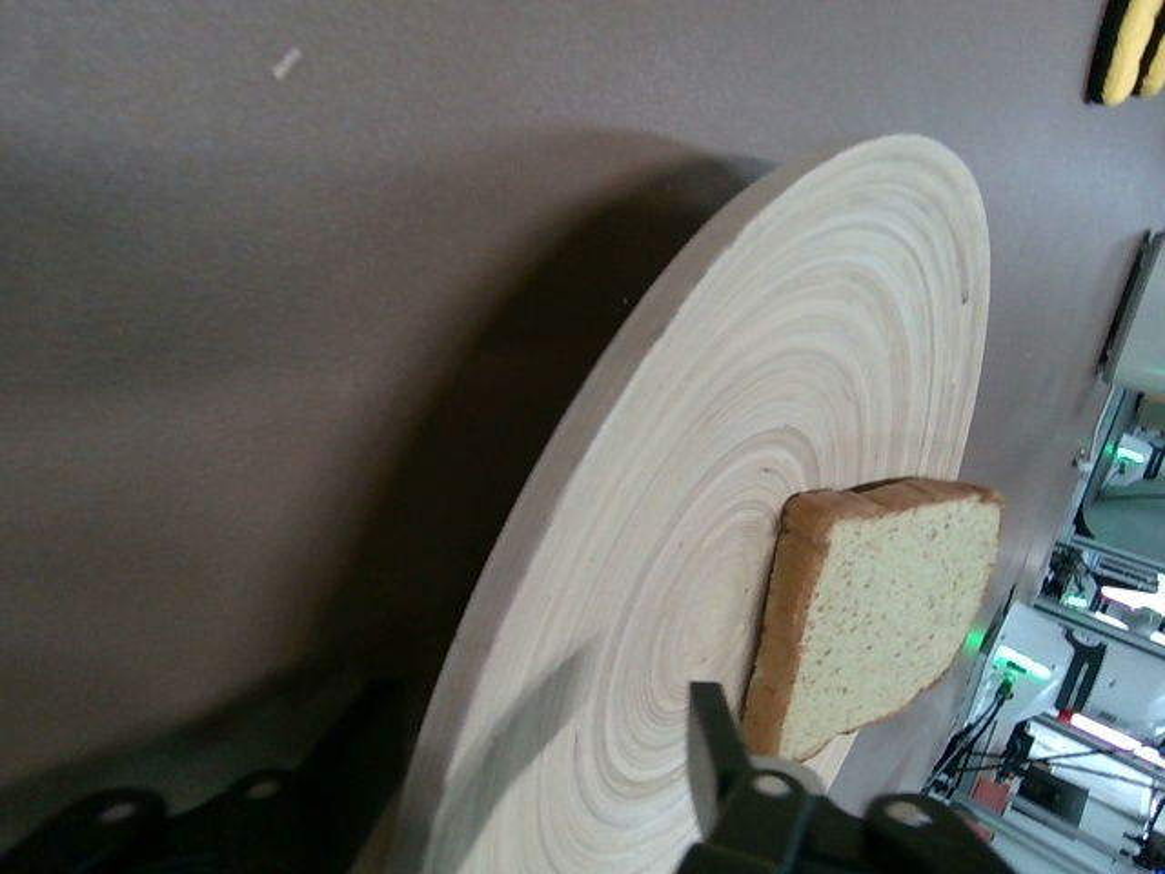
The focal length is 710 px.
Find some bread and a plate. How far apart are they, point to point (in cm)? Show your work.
Bread: pixel (883, 609), depth ≈ 28.1 cm
Plate: pixel (763, 419), depth ≈ 21.1 cm
Difference across the image ≈ 9.8 cm
Depth difference = 28.1 − 21.1 = 7.0 cm
Straight-line distance = √(difference across the image² + depth difference²) = √(9.8² + 7.0²) = 12.0 cm
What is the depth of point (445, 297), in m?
0.131
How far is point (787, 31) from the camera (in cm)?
18.9
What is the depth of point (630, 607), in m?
0.189
